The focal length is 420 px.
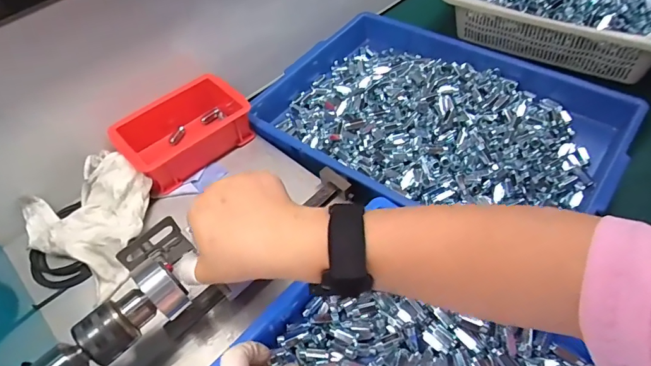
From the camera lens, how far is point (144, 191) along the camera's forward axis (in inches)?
18.89

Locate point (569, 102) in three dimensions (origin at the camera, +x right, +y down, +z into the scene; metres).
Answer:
(0.318, -0.105, 0.539)

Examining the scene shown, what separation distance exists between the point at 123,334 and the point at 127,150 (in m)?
0.232

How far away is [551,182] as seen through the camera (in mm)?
469

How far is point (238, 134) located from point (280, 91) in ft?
0.341

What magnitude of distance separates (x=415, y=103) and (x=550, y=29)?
0.204m

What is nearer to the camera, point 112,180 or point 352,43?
point 112,180

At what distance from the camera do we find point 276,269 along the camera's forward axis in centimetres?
30.5

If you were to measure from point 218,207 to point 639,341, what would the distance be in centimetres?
28.1

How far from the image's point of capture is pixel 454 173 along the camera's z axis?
1.570 ft

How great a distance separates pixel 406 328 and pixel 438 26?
51.7 cm

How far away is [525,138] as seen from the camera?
0.491m

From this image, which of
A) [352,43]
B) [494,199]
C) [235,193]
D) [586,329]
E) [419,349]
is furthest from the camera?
[352,43]

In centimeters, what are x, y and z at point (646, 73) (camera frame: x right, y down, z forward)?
(43.3, -14.8, 55.4)

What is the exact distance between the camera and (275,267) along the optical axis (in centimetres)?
30.5

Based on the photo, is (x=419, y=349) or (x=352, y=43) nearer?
(x=419, y=349)

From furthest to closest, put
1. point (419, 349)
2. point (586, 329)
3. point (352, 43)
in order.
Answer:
point (352, 43)
point (419, 349)
point (586, 329)

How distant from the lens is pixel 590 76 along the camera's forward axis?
0.583 metres

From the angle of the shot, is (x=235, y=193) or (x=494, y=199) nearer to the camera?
(x=235, y=193)

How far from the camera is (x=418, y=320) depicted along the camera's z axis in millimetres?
382

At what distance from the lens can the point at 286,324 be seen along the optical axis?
1.349ft

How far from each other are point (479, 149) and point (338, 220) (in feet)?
0.902

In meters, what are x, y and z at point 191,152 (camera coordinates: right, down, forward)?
(-0.158, -0.036, 0.500)
